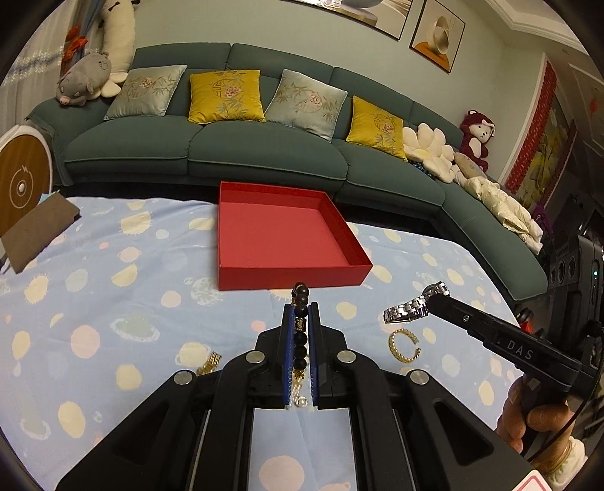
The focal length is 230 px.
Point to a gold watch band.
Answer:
(210, 363)

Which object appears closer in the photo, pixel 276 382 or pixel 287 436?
pixel 276 382

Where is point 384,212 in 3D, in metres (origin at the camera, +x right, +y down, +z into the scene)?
(0.534, -0.273, 1.465)

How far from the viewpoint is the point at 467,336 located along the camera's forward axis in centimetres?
36.8

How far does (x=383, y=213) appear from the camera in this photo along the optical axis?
1.469 m

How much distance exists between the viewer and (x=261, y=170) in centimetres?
91.1

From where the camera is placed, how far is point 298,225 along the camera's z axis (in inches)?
19.21

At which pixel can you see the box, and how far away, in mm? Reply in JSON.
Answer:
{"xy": [279, 242], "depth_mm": 431}

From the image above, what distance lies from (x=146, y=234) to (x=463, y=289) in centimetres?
70.6

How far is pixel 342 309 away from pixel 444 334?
21.2 centimetres

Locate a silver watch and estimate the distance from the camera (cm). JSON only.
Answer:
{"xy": [413, 306], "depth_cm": 18.0}

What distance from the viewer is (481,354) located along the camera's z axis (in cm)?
33.9

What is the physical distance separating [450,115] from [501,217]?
1.233 metres

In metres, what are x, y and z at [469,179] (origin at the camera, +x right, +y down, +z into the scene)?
(1.207, -0.538, 1.329)

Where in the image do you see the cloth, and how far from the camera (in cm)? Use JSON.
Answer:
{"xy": [113, 272], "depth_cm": 26.9}

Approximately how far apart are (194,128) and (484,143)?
2476 millimetres

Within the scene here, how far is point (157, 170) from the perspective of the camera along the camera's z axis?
80.5 cm

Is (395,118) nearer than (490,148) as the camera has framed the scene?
Yes

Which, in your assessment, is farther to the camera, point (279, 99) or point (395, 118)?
point (395, 118)

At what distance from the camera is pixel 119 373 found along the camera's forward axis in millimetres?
178

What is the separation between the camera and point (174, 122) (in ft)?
2.859
